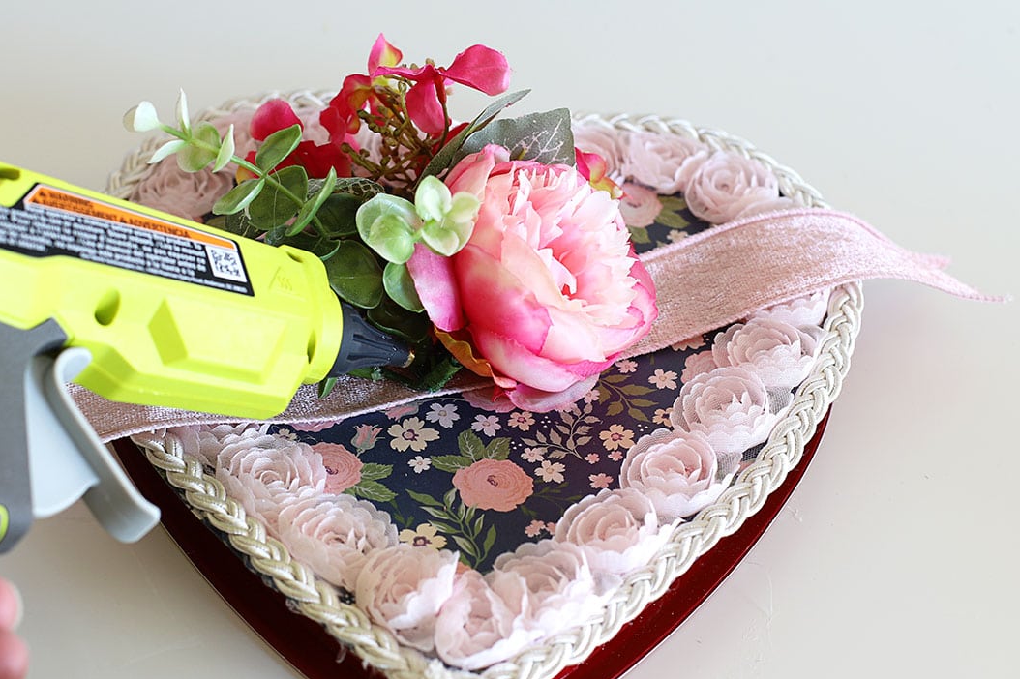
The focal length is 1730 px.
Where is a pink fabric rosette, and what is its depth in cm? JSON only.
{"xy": [537, 282], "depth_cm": 50.6}
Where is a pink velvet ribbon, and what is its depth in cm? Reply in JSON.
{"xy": [683, 300], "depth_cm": 59.0}
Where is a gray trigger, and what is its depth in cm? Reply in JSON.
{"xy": [75, 454], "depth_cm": 46.5}
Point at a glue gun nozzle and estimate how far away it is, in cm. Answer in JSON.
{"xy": [368, 346], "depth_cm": 52.9}
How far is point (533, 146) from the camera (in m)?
0.55
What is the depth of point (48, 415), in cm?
45.9
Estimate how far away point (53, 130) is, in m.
0.69
